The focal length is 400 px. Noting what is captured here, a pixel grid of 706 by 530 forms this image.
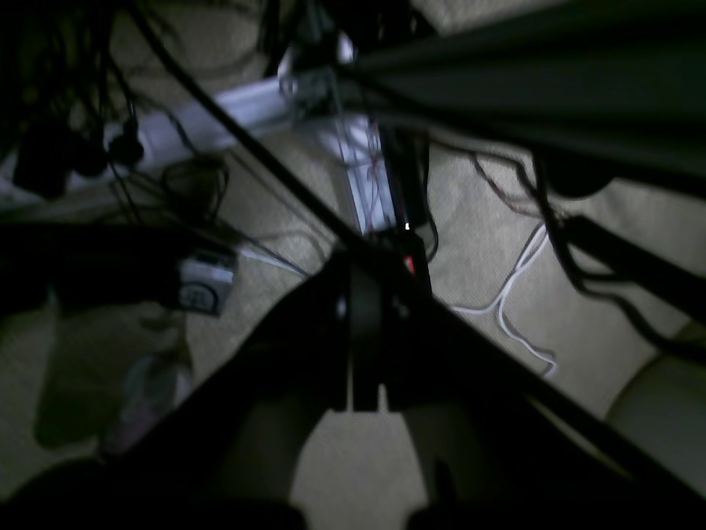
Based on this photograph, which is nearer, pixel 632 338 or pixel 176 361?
pixel 176 361

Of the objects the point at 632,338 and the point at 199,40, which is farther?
the point at 632,338

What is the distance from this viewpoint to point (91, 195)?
518 mm

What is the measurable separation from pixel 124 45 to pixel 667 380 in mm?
1397

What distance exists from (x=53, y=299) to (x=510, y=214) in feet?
2.463

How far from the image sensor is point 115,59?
439mm

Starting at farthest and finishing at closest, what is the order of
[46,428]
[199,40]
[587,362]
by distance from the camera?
[587,362], [46,428], [199,40]

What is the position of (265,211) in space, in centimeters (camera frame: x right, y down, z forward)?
(-13.3, -8.1, 61.0)

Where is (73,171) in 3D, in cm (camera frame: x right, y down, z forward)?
(-31.9, -10.7, 46.0)

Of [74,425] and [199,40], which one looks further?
[74,425]

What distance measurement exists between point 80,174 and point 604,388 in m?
1.269

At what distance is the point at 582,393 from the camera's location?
1.062m

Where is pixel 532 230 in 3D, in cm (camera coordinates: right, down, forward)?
(35.7, -6.9, 78.5)

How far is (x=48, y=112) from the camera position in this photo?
0.435 metres

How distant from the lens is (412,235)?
0.619 meters

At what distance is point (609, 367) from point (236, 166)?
1067 millimetres

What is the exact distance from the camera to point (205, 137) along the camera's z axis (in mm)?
505

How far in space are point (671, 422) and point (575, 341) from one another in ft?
1.225

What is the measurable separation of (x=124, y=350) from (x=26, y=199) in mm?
256

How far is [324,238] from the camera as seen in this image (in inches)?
25.88

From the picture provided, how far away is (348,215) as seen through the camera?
0.641 m

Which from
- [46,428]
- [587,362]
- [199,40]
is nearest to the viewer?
[199,40]

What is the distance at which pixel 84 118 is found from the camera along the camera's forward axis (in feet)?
1.473
